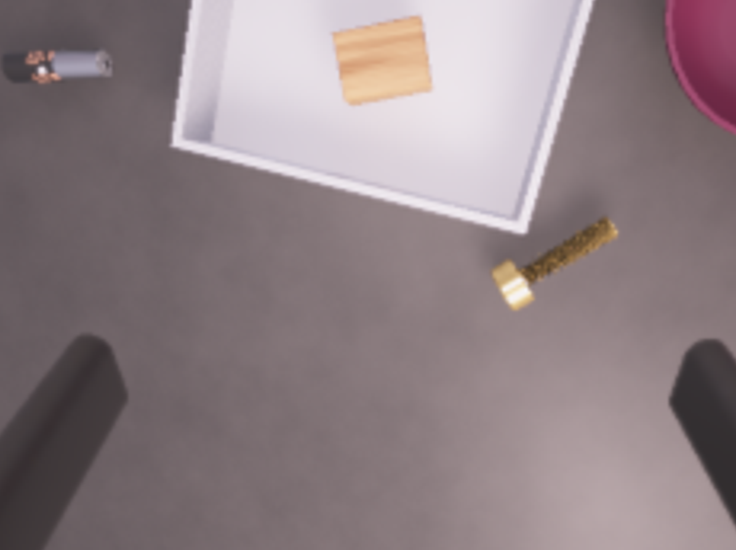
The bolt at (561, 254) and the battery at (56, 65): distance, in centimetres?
Close to 33.9 cm.
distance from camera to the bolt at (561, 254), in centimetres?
34.7 cm or so.
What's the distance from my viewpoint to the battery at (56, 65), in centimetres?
38.1 cm.
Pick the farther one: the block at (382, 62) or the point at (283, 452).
the point at (283, 452)
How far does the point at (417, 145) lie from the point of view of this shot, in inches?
Close to 14.4 in.
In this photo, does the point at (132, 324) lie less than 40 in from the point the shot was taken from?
yes
